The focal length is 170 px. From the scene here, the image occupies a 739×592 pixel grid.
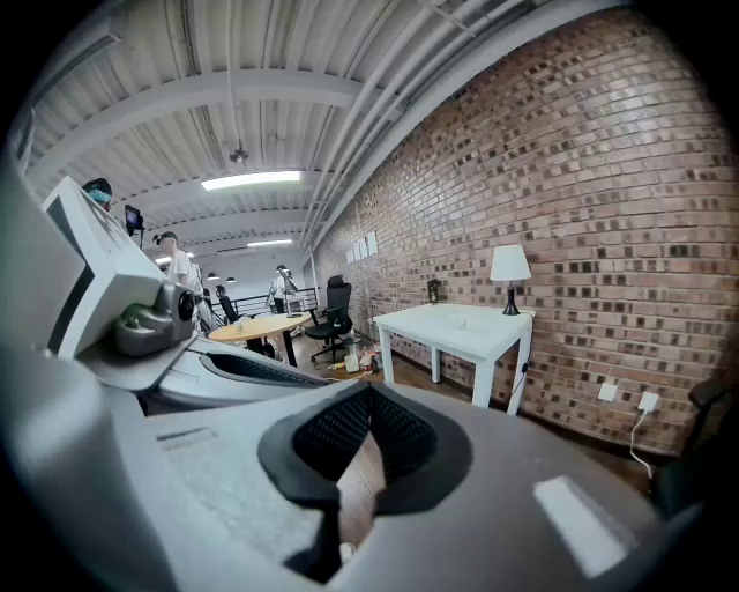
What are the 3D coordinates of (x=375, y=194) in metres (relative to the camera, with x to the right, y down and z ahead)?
(0.070, -1.290, 2.079)

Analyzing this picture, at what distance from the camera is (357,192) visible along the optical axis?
2.534 m

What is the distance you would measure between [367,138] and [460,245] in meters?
1.551

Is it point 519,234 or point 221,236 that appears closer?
point 519,234

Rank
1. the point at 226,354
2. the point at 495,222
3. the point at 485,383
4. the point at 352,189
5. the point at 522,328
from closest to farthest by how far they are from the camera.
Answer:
the point at 226,354, the point at 485,383, the point at 522,328, the point at 495,222, the point at 352,189

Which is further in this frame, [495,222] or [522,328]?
[495,222]

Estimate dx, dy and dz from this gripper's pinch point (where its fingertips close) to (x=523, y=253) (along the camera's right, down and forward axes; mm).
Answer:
(786, -261, 604)

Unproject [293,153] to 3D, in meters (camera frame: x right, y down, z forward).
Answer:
(-1.148, -2.123, 2.077)

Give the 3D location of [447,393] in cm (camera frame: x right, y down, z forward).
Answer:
(67.3, 86.5, 133.9)

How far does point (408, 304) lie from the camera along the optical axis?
1.849 meters

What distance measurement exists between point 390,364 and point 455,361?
1.934 feet

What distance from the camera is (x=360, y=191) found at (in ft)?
7.950

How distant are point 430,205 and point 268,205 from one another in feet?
12.878

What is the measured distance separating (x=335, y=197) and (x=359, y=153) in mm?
1838

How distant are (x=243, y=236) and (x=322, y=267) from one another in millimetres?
2859

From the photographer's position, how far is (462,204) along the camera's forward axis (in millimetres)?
1086

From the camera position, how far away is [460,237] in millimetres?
1164

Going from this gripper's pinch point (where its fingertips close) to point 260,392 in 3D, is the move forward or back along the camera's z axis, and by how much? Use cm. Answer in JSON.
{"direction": "back", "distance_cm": 3.5}

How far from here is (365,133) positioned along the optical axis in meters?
1.601

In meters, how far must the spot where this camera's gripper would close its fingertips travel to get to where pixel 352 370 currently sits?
2.051

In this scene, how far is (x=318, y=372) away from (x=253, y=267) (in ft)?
14.764

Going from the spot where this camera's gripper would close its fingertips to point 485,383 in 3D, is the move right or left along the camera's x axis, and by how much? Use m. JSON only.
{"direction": "right", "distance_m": 0.426}

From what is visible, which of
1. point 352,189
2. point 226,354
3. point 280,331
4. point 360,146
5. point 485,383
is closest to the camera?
point 226,354

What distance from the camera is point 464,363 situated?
127.6cm

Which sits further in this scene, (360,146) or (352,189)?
(352,189)

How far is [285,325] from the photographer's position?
4.640 ft

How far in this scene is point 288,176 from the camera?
1.825 meters
